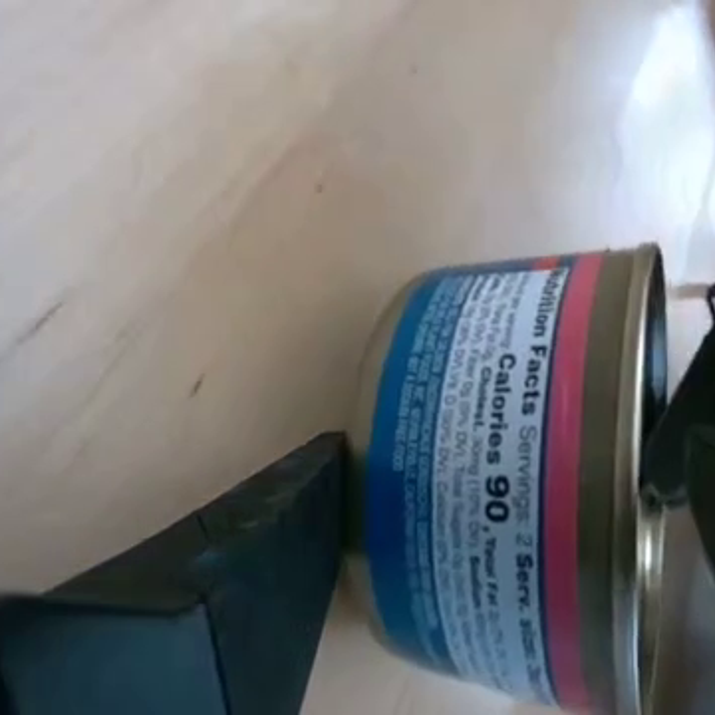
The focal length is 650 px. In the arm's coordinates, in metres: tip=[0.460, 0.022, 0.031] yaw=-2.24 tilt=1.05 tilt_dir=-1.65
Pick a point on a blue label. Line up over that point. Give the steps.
Blue label: pixel (489, 457)
Going straight down, the gripper lands at: (510, 467)
Error right in the image ≈ -0.010 m
Error up in the image ≈ 0.002 m
Image right, in the arm's axes = (cos(yaw), sin(yaw)) = (cos(-2.24), sin(-2.24)) = (-0.620, -0.784)
Image up, in the arm's axes = (-sin(yaw), cos(yaw)) = (0.784, -0.620)
Move = error right · image right + error up · image up = -0.010 · (-0.620, -0.784) + 0.002 · (0.784, -0.620) = (0.008, 0.007) m
New position = tip + move = (0.460, 0.022) + (0.008, 0.007) = (0.468, 0.029) m
Length of the move = √(0.008² + 0.007²) = 0.011 m
Already lined up (within 0.02 m)? 0.011 < 0.02, so yes
